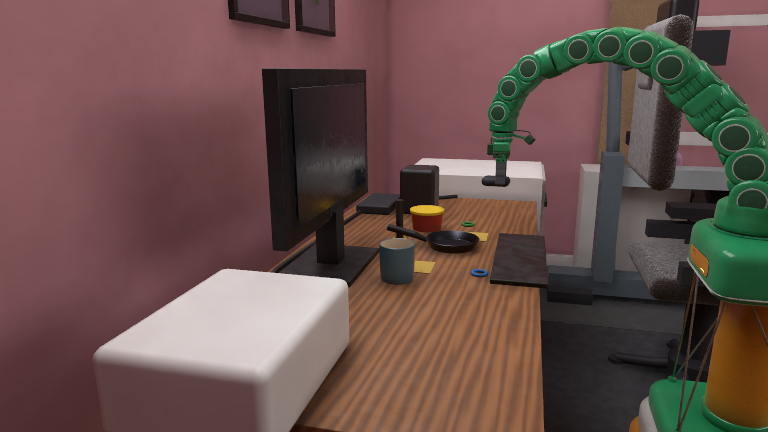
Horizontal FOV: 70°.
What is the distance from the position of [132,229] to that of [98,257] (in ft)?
0.413

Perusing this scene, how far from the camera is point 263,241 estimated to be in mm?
2077

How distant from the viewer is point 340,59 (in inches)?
109.99

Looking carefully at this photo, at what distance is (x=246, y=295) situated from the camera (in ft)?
3.119

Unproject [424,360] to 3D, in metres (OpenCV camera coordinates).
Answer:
(0.074, 0.264, 1.009)

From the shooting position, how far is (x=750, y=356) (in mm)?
1459

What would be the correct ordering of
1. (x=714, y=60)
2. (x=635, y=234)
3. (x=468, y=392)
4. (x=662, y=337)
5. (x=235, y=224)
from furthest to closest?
(x=635, y=234), (x=662, y=337), (x=714, y=60), (x=235, y=224), (x=468, y=392)

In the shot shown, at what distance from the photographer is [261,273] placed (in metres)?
1.055

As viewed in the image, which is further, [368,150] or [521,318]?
[368,150]

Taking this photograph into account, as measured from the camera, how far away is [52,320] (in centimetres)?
115.5

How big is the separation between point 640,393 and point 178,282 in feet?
6.025

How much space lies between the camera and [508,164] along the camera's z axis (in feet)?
8.464

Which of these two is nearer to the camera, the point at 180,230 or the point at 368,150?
the point at 180,230

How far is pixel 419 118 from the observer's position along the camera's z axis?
372.1cm

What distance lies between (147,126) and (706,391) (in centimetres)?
172.0

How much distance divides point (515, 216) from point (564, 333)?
1.041m

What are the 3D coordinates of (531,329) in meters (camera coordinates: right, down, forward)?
(0.301, 0.232, 1.127)

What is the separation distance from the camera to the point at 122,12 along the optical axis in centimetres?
130.1

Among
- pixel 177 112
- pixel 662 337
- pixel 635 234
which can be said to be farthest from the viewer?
pixel 635 234

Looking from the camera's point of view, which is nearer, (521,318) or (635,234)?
(521,318)

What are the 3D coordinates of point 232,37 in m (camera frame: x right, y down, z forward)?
(-0.489, -0.577, 1.782)

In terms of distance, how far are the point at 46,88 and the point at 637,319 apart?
2808mm

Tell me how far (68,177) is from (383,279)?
741mm
